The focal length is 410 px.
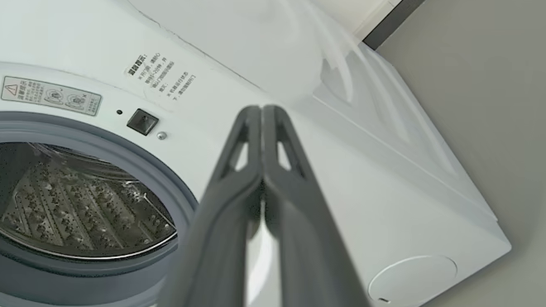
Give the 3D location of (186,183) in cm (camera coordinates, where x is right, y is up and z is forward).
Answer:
(-9.2, -3.1, 43.9)

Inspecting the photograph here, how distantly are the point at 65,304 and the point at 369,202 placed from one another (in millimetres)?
434

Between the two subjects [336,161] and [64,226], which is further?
[64,226]

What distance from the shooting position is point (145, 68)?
1.055ft

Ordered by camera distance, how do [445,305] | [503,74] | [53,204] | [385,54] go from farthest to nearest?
[385,54]
[53,204]
[503,74]
[445,305]

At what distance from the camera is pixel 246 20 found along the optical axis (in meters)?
0.448

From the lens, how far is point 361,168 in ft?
1.368

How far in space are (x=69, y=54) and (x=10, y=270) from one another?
40.6cm

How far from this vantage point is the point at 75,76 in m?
0.342

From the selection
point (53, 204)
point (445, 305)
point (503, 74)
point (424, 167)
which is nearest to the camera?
point (424, 167)

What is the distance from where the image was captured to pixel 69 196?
784mm

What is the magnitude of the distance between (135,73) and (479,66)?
63.3 cm

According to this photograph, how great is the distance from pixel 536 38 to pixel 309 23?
366 mm

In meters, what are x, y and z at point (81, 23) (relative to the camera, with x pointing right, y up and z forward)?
(-0.144, 0.097, 0.293)

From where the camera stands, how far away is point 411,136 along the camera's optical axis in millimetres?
589

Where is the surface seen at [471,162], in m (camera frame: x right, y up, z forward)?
(0.314, -0.013, 0.665)

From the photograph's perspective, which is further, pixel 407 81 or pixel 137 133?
pixel 407 81

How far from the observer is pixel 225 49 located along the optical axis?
356 mm

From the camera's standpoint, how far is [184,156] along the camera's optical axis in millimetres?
413

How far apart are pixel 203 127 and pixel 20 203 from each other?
50.6cm

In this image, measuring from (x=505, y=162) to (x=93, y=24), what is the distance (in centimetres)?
58.5

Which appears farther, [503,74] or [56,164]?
[56,164]

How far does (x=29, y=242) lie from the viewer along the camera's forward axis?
0.618 m
